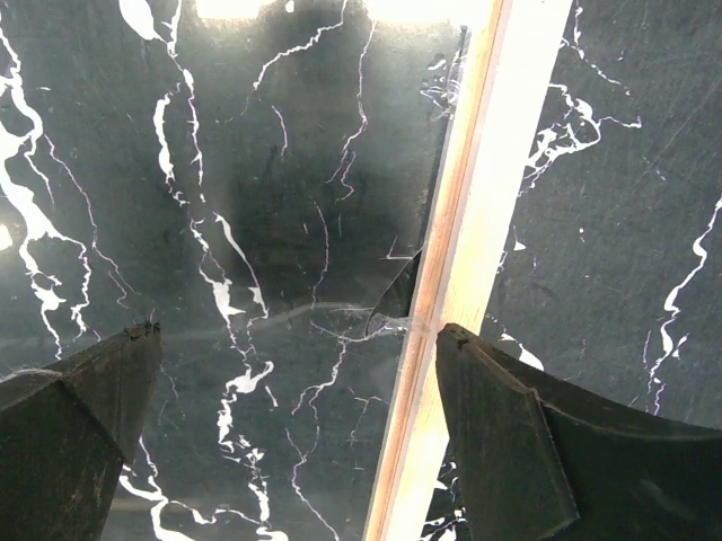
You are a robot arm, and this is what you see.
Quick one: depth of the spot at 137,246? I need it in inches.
Around 6.5 in
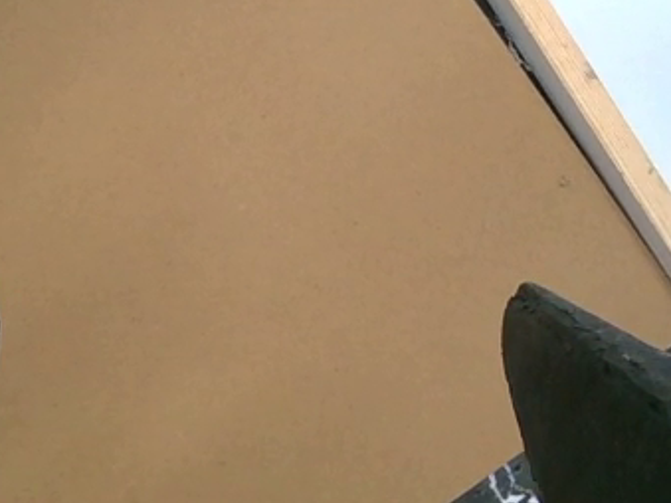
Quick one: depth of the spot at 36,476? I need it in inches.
Around 14.2 in
